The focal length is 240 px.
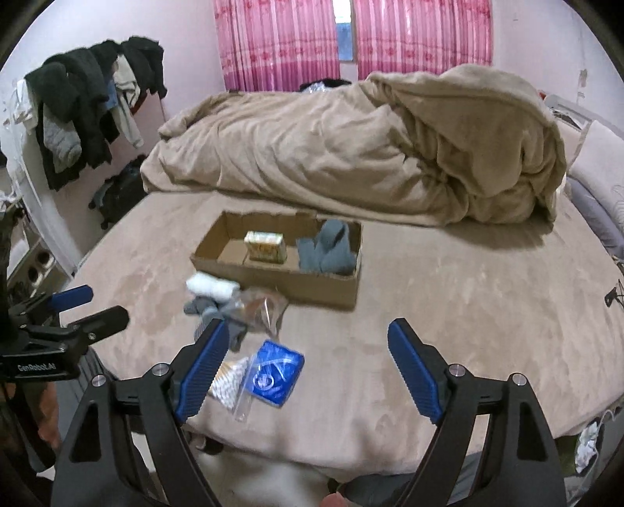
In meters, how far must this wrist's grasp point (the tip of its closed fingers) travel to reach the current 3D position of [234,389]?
0.190

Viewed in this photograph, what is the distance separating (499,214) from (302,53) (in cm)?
257.1

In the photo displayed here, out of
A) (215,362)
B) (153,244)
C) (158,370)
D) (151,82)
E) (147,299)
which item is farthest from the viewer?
(151,82)

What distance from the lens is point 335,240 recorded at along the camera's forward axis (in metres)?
0.357

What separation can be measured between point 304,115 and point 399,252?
1.395 ft

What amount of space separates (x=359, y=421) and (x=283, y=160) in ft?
1.629

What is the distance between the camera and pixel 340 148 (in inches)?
17.25

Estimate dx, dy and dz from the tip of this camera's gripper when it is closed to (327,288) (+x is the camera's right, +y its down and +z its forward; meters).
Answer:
(0.023, 0.005, 0.182)

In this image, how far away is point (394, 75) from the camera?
381mm

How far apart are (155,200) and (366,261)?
65.5cm

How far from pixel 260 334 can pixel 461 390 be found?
28.8 centimetres

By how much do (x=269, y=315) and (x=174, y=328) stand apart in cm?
16.9

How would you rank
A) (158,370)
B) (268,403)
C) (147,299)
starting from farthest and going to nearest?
(147,299) → (268,403) → (158,370)

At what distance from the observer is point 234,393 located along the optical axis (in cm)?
24.4

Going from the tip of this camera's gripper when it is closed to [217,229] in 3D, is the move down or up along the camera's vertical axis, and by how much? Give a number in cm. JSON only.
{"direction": "up", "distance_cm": 8.3}

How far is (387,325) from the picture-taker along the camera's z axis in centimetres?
31.4

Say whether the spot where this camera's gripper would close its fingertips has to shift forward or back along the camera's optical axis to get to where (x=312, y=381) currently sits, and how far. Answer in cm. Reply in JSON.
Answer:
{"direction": "forward", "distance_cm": 14.0}

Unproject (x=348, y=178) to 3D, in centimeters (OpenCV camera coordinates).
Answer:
(7.8, -15.3, 45.1)

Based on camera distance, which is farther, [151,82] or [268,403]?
[151,82]

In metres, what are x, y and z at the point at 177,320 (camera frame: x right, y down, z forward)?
(-0.209, 0.103, 0.334)

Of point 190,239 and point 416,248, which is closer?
point 416,248

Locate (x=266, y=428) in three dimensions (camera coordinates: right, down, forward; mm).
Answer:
(-51, 209, 233)

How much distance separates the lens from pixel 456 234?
0.448 m

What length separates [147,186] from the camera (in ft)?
2.306

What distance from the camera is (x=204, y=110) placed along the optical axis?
2.158 feet

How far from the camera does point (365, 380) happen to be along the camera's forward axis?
0.865 ft

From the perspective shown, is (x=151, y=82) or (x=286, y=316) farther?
(x=151, y=82)
